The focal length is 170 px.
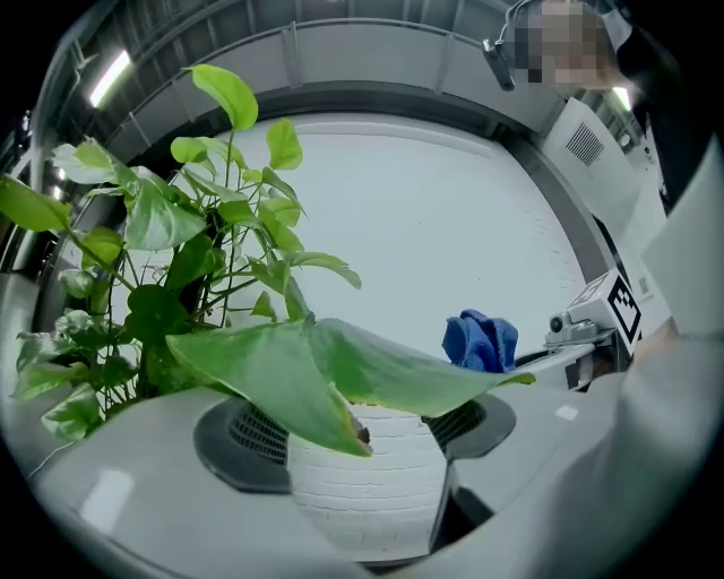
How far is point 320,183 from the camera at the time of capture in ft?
2.729

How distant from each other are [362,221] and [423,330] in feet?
1.722

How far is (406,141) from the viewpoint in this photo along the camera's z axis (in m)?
1.065

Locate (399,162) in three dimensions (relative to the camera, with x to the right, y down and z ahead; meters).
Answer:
(0.252, -0.801, 0.940)

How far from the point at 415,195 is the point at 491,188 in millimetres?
645

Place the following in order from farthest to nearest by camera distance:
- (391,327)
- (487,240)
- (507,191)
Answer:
(507,191), (487,240), (391,327)

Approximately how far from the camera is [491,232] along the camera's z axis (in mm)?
752

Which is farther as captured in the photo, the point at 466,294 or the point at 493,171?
the point at 493,171

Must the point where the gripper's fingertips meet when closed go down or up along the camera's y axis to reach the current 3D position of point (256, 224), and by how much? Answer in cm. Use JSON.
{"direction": "up", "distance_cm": 15.4}

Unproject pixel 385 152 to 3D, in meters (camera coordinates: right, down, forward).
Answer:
(0.168, -0.922, 0.983)

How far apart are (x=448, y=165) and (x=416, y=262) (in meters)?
0.896

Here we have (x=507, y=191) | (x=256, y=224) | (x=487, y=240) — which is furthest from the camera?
(x=507, y=191)

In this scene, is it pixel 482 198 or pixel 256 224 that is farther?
pixel 482 198

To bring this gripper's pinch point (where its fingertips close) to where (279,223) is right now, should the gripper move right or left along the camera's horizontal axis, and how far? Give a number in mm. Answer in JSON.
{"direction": "left", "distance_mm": 126}

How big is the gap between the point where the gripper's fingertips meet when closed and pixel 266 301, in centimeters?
38.9

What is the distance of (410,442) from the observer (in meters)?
0.422

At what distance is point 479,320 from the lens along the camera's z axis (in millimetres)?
127

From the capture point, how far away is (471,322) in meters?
0.130

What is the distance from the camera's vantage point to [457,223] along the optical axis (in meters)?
0.759

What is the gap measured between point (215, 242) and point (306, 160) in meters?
0.980

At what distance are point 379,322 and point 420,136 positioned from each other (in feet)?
4.825

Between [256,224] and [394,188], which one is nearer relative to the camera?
[256,224]

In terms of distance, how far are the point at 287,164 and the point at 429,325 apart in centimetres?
62.6

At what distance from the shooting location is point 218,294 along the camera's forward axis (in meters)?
0.305

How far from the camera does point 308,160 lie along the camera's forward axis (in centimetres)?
92.7

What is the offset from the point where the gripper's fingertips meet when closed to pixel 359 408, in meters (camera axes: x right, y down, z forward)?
(-0.013, 0.331, 0.360)

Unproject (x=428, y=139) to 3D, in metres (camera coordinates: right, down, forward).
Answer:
(0.546, -1.193, 1.074)
